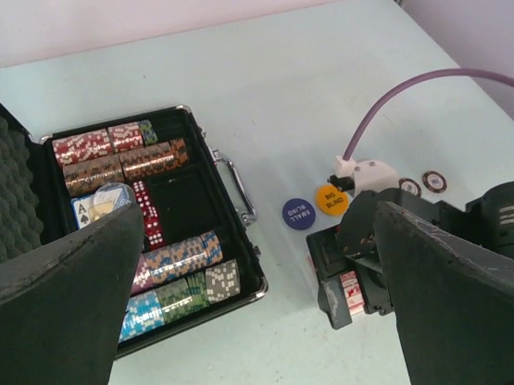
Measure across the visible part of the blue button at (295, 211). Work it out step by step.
True size ≈ 4.8 cm
Endpoints: (283, 206), (314, 221)
Size in pixels = √((314 − 283)² + (221 − 206)²) = 34 px
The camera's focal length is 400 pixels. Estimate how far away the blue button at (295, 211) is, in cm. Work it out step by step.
Depth = focal length × true size / size in pixels = 400 × 4.8 / 34 = 56.5 cm
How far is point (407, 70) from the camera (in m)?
0.777
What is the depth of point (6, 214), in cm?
39.0
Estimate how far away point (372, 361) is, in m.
0.471
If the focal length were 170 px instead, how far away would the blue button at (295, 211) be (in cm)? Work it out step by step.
Depth = focal length × true size / size in pixels = 170 × 4.8 / 34 = 24.0 cm
